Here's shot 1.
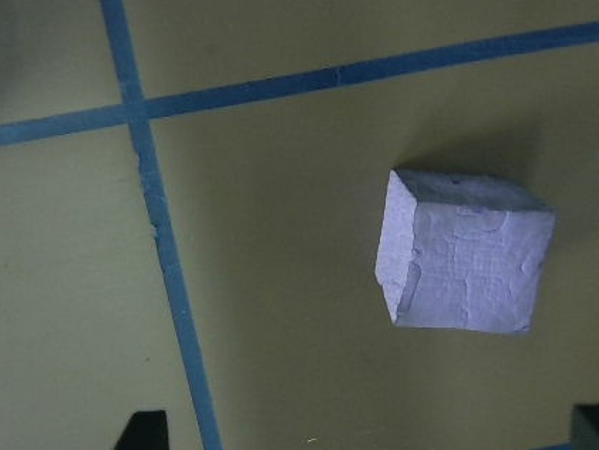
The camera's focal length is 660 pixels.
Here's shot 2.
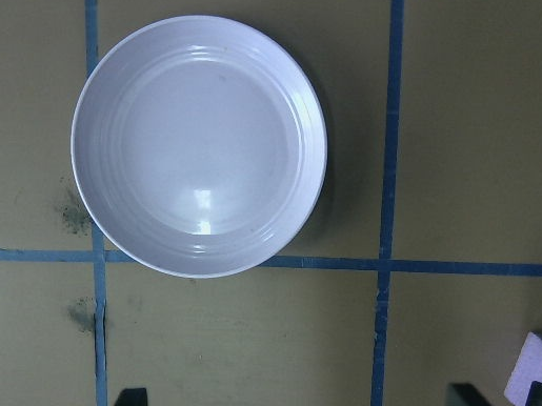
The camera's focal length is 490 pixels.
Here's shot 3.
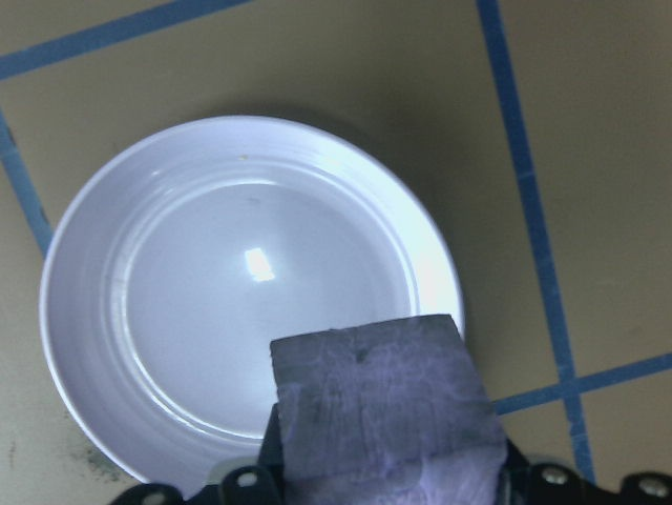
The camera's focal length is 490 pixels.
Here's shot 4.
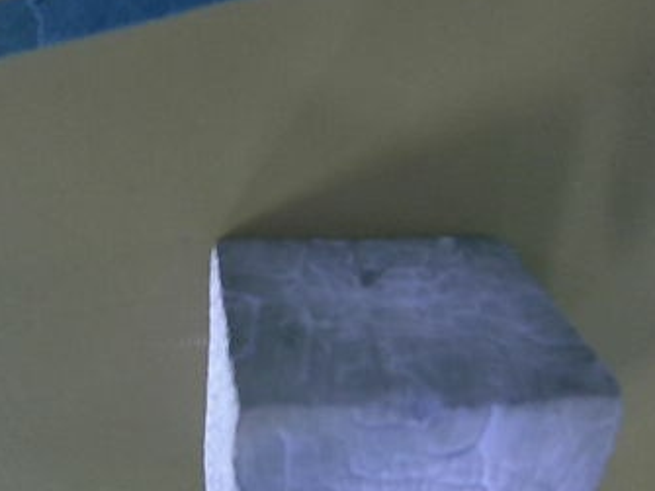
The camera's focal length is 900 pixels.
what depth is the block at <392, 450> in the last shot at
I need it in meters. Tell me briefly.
Around 0.140m.
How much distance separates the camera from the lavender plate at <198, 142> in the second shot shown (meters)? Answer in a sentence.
The lavender plate at <198, 142> in the second shot shown sits about 0.396m away.
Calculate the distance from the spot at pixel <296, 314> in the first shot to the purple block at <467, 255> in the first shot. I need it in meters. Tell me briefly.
Around 0.106m.
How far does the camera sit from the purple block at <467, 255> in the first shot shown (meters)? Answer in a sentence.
I'd estimate 0.298m.
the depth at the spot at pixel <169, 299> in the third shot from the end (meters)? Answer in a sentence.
That's 0.415m.
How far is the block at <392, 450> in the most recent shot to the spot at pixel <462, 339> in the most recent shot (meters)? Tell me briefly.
Looks like 0.026m.
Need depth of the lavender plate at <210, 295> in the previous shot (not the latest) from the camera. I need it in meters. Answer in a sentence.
I'd estimate 0.243m.
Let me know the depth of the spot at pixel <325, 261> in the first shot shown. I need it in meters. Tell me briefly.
0.352m or so.
